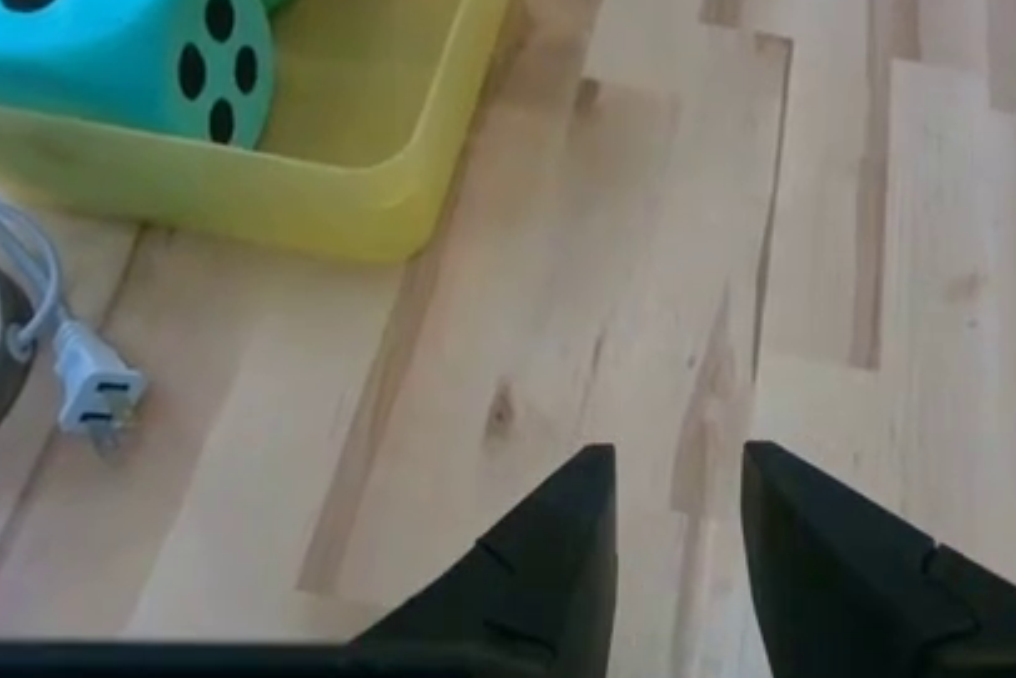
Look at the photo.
Q: Reading the image line by line, starting at the top like a page of text, which of the teal die @ <83, 13> or the plug comes later?
A: the plug
Q: Suppose the image is rotated 180 degrees. Which of the teal die @ <83, 13> or the plug would end up nearer the bottom edge?
A: the teal die
Q: In a left-right mirrored copy of this photo, which side shows the plug, right or left?
A: right
